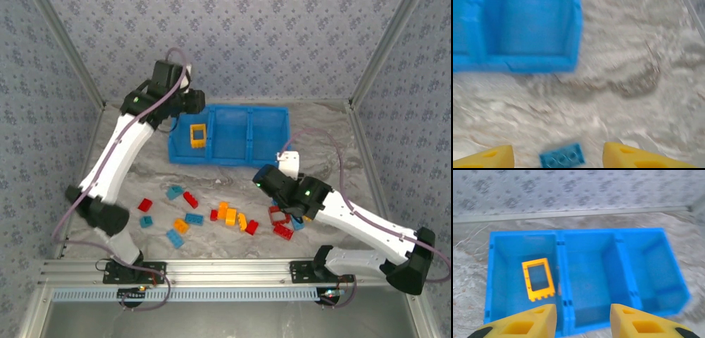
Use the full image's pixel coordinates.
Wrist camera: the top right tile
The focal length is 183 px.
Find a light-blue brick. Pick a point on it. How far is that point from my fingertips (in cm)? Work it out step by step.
Where the fingertips would meet: pixel (558, 152), depth ≈ 9.3 cm
Light-blue brick: pixel (562, 158), depth ≈ 26.6 cm
Forward = object depth - fingertip depth = 26.6 - 9.3 = 17.3 cm
Right of the fingertips ≈ 0.8 cm
Down from the fingertips ≈ 7.5 cm
Distance = sqrt(forward^2 + right^2 + down^2) = sqrt(17.3^2 + 0.8^2 + 7.5^2) = 18.9 cm
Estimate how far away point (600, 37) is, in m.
0.385
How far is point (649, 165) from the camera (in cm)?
7.1
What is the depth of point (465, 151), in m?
0.277
